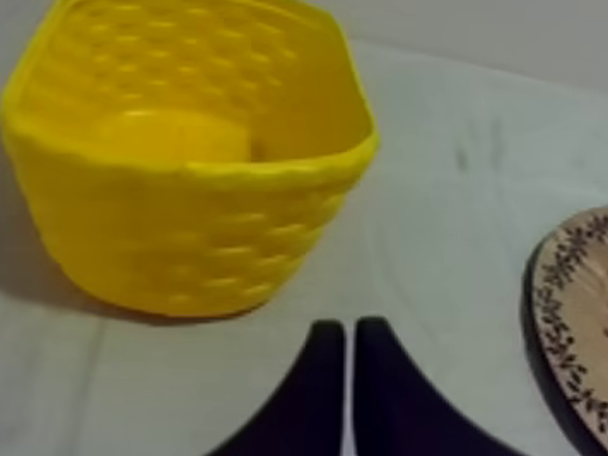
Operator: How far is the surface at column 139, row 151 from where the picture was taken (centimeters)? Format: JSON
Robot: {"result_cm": 45.9}
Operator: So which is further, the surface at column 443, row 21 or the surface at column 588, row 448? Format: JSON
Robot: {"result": "surface at column 443, row 21"}
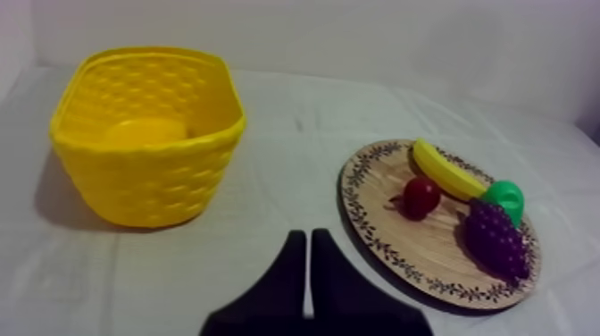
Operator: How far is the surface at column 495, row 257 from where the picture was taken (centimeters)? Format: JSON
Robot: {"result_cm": 36.6}
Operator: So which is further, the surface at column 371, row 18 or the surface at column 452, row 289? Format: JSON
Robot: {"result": "surface at column 371, row 18"}
